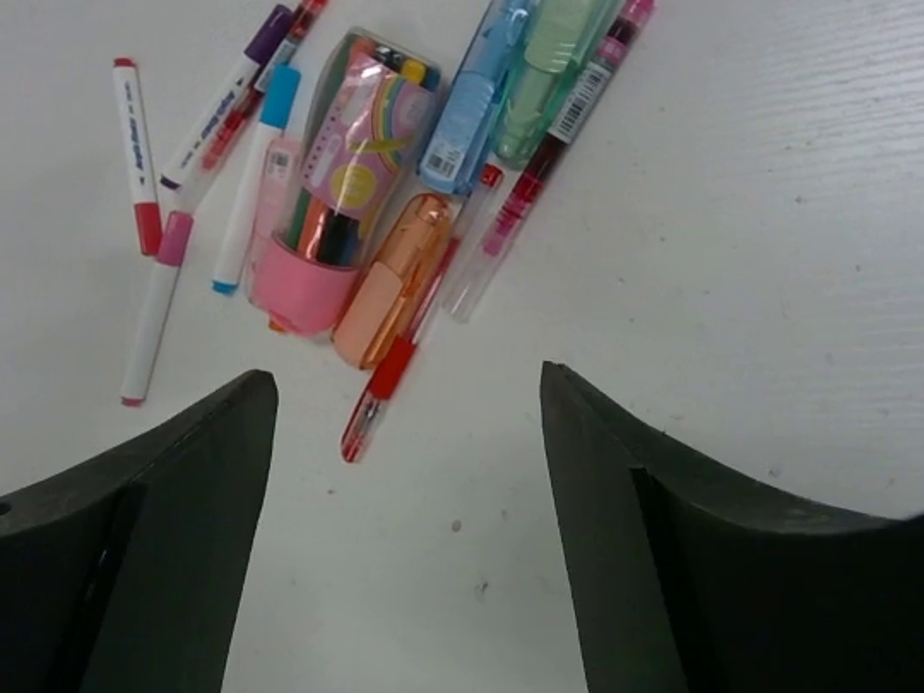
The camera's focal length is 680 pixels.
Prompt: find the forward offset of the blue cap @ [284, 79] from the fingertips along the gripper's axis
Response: about 0.214 m

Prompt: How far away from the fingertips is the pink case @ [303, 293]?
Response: about 0.148 m

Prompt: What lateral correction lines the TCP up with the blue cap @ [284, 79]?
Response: 0.066 m left

